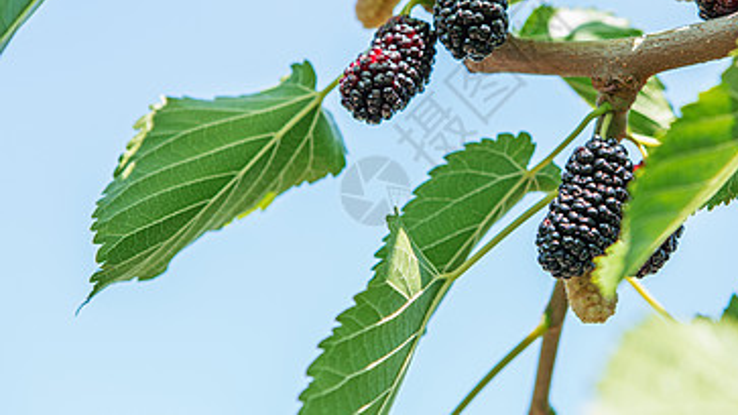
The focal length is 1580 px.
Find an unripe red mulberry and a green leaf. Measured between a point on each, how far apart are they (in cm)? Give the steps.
Unripe red mulberry: pixel (389, 70), depth ≈ 28.6 cm
Green leaf: pixel (720, 145), depth ≈ 22.3 cm
Offset in the image plane ≈ 5.1 cm
Depth offset = 28.6 - 22.3 = 6.3 cm
Straight-line distance = √(offset in the image plane² + depth offset²) = √(5.1² + 6.3²) = 8.1 cm
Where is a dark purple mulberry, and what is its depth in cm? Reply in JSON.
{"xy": [590, 212], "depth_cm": 26.6}
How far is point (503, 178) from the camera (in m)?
0.324
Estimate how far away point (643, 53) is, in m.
0.278
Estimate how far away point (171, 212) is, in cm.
31.8
